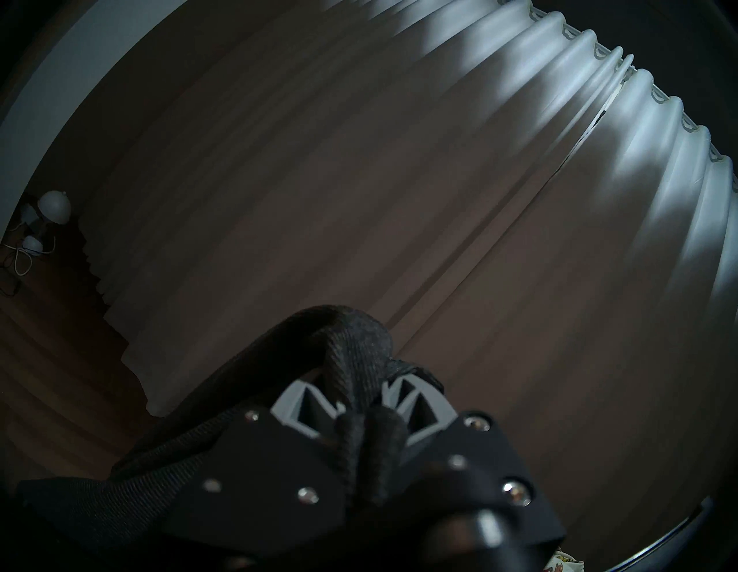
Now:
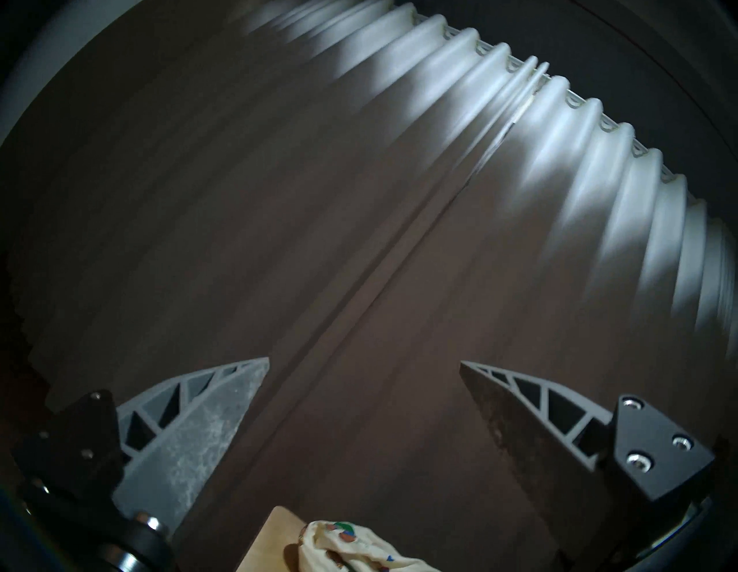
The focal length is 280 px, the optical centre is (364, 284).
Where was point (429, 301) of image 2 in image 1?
[516, 288]
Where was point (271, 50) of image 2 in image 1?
[356, 25]
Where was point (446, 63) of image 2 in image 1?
[536, 44]
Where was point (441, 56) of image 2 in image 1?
[530, 36]
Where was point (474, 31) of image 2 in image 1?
[561, 15]
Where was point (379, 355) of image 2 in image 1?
[462, 338]
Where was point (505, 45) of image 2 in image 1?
[592, 32]
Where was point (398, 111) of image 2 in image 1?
[490, 89]
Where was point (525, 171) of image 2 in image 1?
[617, 162]
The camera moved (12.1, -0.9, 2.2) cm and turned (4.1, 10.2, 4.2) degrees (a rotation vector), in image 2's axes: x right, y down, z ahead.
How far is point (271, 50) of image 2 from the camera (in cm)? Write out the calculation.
Match in image 1: (356, 25)
Lens distortion: too large to triangulate
Depth by eye ≈ 131.2 cm
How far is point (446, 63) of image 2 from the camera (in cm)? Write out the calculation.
Match in image 1: (536, 44)
Lens distortion: too large to triangulate
Depth by eye ≈ 131.0 cm
